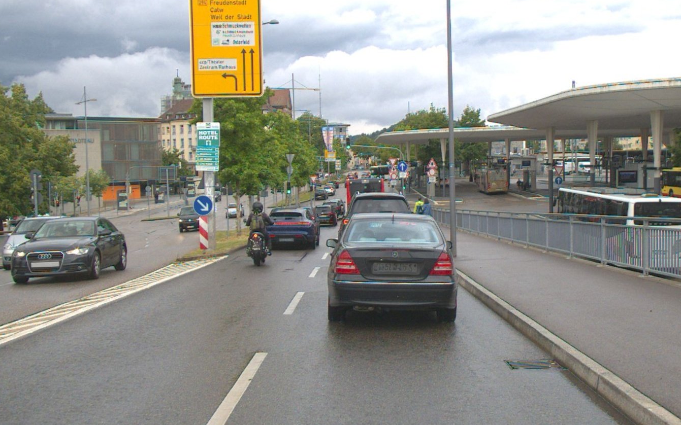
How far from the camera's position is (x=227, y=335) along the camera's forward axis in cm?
968

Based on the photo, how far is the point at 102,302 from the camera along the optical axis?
13.0m

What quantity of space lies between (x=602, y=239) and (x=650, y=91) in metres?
20.8

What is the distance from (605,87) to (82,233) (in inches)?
945

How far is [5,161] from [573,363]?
52499 mm

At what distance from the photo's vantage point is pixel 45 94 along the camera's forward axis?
6514 centimetres

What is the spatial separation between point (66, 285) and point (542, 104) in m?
32.6

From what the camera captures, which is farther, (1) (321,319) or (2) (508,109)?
(2) (508,109)

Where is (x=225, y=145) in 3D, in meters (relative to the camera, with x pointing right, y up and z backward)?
(-5.08, 2.83, -36.67)

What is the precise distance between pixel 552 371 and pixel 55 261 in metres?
14.7

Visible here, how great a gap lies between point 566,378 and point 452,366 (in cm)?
108

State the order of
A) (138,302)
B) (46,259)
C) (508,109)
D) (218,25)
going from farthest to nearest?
(508,109), (218,25), (46,259), (138,302)

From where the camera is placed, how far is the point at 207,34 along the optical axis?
26.7m

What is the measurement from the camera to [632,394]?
6.08m

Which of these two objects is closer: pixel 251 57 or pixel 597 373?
pixel 597 373

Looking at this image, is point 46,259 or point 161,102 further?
point 161,102

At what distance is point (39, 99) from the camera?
64.1m

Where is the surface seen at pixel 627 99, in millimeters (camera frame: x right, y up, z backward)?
(13099, 4946, -36770)

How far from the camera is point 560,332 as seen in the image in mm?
8657

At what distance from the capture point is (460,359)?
8.07 m

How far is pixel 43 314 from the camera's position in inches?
488

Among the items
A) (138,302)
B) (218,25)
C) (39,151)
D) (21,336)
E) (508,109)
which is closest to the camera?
(21,336)

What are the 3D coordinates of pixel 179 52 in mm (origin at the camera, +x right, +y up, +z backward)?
(-5212, 4951, -26792)
